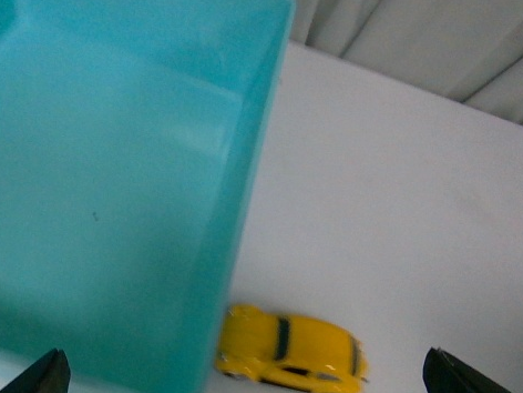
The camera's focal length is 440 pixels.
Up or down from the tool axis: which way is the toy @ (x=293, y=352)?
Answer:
Down.
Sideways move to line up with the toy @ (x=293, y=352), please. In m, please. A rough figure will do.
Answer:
Right 0.05m.
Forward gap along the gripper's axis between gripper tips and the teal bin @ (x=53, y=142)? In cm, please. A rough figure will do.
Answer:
About 29cm.
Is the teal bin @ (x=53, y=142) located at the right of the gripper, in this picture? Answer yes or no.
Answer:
No.
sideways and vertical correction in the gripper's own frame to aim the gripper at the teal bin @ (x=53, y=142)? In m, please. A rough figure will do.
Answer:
Left 0.13m; down 0.03m.
